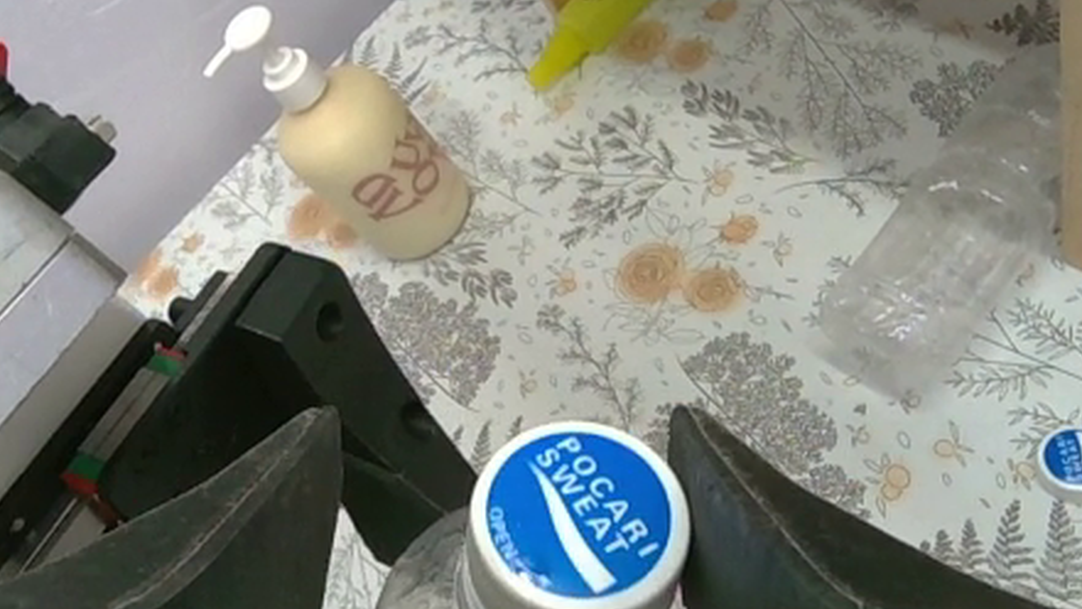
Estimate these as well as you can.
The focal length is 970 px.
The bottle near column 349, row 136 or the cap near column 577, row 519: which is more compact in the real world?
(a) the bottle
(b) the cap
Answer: (b)
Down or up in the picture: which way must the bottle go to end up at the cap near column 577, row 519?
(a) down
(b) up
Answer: (a)
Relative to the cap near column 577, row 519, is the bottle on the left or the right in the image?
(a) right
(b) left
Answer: (b)
